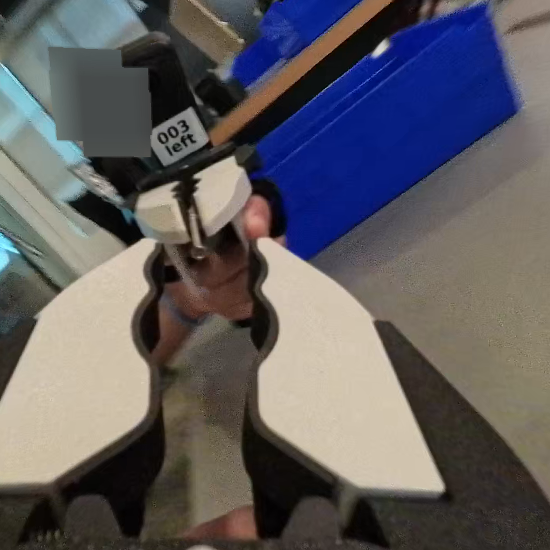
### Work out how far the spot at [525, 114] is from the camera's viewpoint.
Roughly 43.4cm

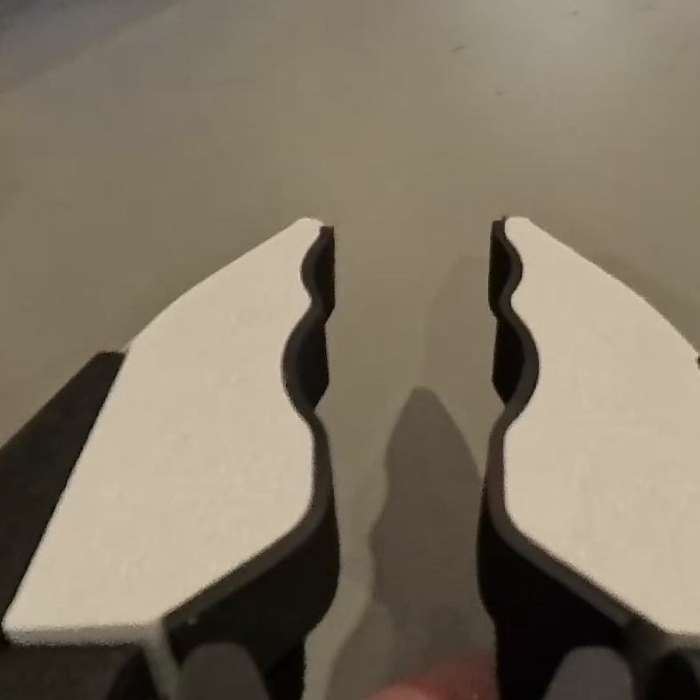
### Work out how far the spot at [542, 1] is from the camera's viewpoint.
Roughly 26.2cm

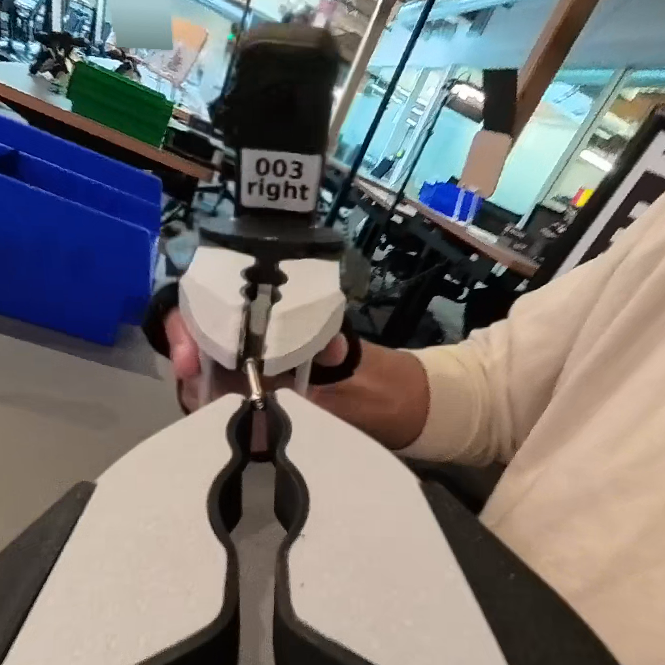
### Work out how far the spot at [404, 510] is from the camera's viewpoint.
Roughly 8.7cm

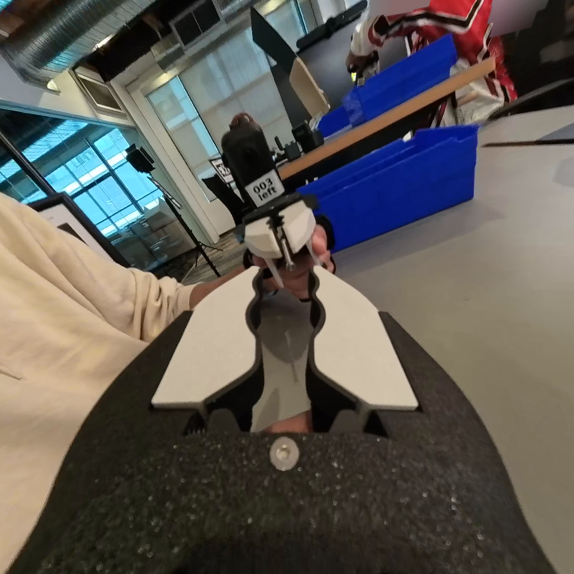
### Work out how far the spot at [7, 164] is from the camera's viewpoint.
Roughly 315.8cm

